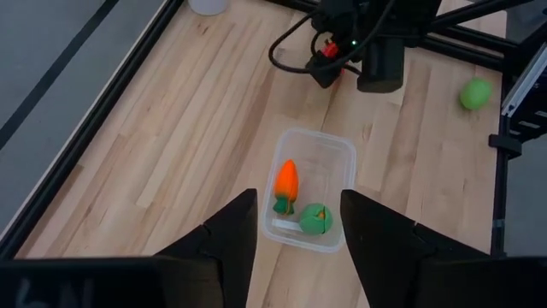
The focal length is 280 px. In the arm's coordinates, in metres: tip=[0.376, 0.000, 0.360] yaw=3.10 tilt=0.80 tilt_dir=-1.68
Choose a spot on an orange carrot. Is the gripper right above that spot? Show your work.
Orange carrot: at (286, 180)
Going straight down, the gripper lands at: (266, 268)
Gap right in the picture ≈ 0.029 m
Gap up in the picture ≈ 0.127 m
Picture right, in the arm's axes = (cos(yaw), sin(yaw)) = (cos(3.10), sin(3.10)) = (-0.999, 0.042)
Picture up, in the arm's axes = (-sin(yaw), cos(yaw)) = (-0.042, -0.999)
Move = gap right × picture right + gap up × picture up = 0.029 × (-0.999, 0.042) + 0.127 × (-0.042, -0.999) = (-0.034, -0.126) m
Goal = tip + move = (0.376, 0.000) + (-0.034, -0.126) = (0.342, -0.126) m
Length of the move = √((-0.034)² + (-0.126)²) = 0.131 m
Lined up (within 0.02 m)? 0.131 ≥ 0.02, so no
